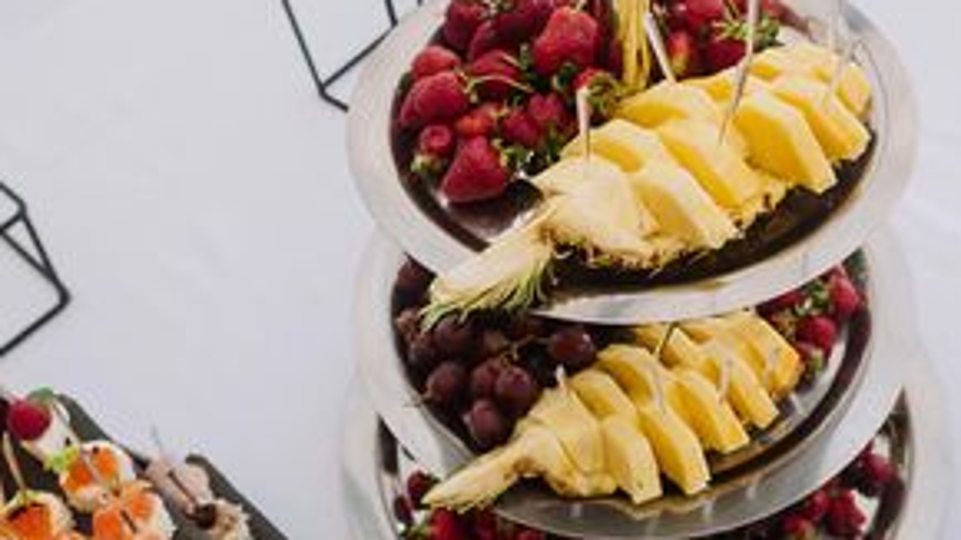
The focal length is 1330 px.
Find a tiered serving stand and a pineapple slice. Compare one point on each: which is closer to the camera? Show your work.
Tiered serving stand: at (757, 475), depth ≈ 76.3 cm
Pineapple slice: at (714, 167), depth ≈ 64.3 cm
Comparison: 64.3 < 76.3
Answer: pineapple slice
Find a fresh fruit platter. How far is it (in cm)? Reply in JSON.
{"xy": [637, 326], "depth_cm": 76.3}
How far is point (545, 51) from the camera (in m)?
0.70
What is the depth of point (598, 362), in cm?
78.1
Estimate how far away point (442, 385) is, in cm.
78.1
